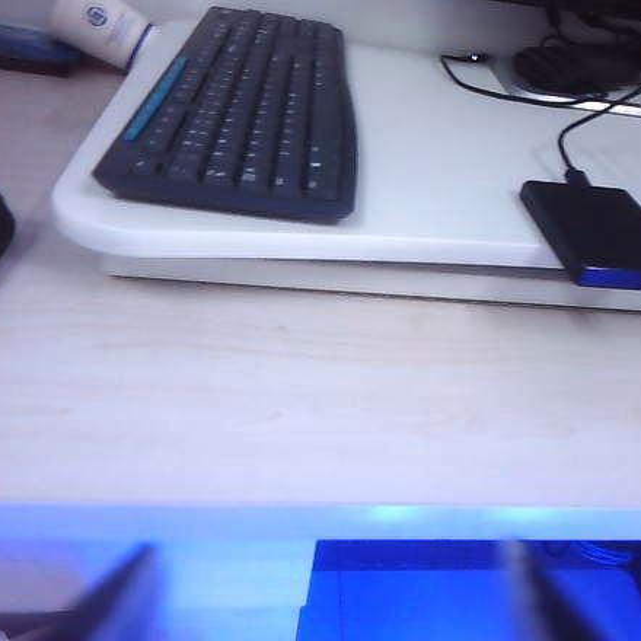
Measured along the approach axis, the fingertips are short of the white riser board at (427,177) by 41.1cm.
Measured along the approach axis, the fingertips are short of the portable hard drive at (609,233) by 33.2cm.
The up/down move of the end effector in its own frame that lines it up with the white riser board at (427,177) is 8.4cm down.
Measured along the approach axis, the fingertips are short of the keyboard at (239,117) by 42.2cm.
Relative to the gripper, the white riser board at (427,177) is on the right.
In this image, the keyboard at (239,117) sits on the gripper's left.
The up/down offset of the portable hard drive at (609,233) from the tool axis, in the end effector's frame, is 9.6cm down.
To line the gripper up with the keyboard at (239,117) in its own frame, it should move 10.9cm to the left and 4.3cm down.
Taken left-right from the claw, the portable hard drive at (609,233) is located 14.5cm to the right.
